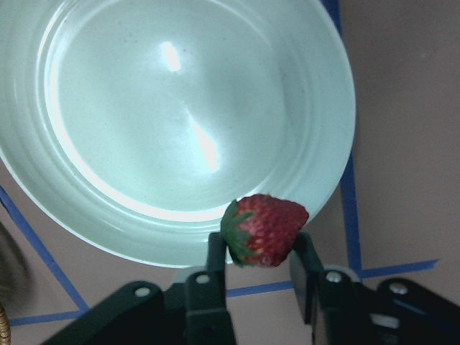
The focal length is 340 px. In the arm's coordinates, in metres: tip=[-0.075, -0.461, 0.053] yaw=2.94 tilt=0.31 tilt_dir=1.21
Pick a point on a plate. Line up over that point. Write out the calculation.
Plate: pixel (151, 113)
Going straight down, the gripper lands at: (260, 188)
Offset right in the image: about -0.060 m
Offset up in the image: about 0.050 m
Image right, in the arm's axes = (cos(yaw), sin(yaw)) = (cos(2.94), sin(2.94)) = (-0.980, 0.200)
Image up, in the arm's axes = (-sin(yaw), cos(yaw)) = (-0.200, -0.980)
Move = offset right * image right + offset up * image up = -0.060 * (-0.980, 0.200) + 0.050 * (-0.200, -0.980) = (0.049, -0.061) m
New position = tip + move = (-0.075, -0.461) + (0.049, -0.061) = (-0.026, -0.522) m
Length of the move = sqrt(0.049^2 + (-0.061)^2) = 0.078 m
Lined up before moving (within 0.02 m)? 0.078 >= 0.02, so no
